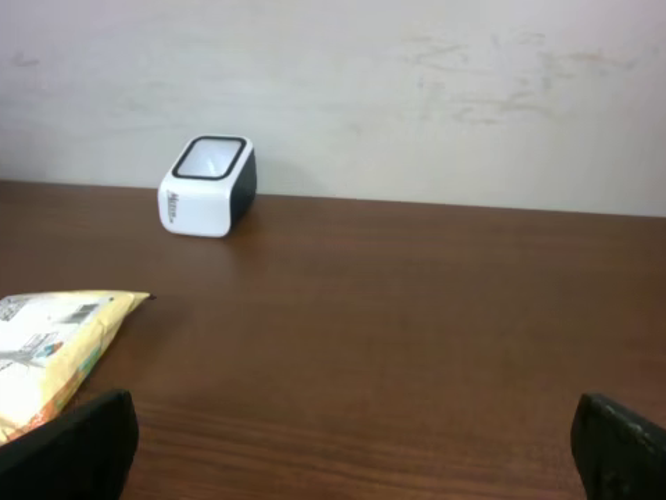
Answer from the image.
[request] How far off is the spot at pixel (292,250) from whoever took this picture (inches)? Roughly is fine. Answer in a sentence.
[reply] From the viewpoint of this photo, the spot at pixel (292,250) is 20 in away.
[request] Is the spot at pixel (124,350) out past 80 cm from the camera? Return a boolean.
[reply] False
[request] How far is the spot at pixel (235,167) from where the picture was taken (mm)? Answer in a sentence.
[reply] Seen from the camera, the spot at pixel (235,167) lies at a depth of 543 mm.
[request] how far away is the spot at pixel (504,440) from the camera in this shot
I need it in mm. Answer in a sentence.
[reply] In this image, the depth of the spot at pixel (504,440) is roughly 286 mm.
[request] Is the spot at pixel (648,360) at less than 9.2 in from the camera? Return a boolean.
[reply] False
